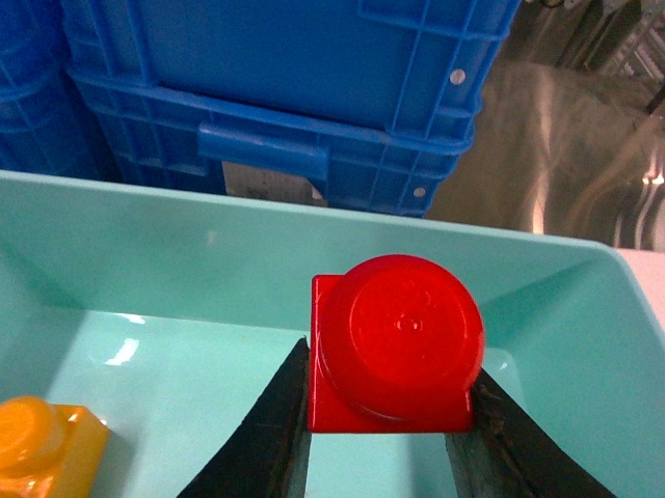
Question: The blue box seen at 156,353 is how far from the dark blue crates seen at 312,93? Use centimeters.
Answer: 20.5 cm

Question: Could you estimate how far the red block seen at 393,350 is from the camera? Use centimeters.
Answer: 7.1 cm

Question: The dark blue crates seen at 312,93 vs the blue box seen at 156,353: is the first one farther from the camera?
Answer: yes

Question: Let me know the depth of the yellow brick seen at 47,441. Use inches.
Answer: 6.0 in

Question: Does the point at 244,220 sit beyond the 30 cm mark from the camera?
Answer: no

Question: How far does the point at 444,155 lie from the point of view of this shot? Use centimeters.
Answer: 32.9 cm

